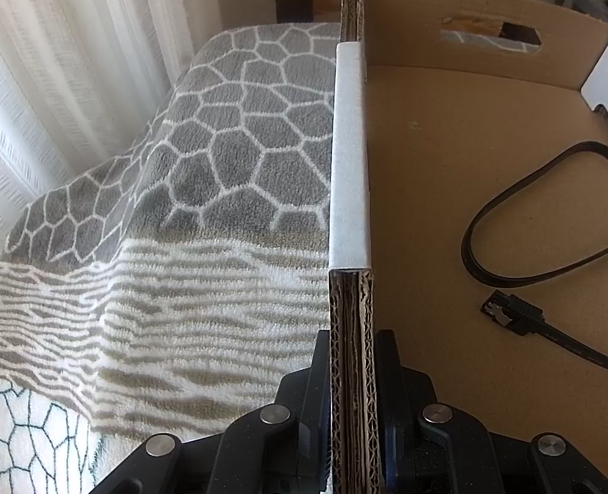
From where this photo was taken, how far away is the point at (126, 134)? 32.0cm
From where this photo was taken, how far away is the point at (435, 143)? 17.2cm
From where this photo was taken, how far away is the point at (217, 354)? 13.6cm
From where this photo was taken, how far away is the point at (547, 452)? 5.7cm
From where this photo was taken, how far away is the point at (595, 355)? 11.4cm
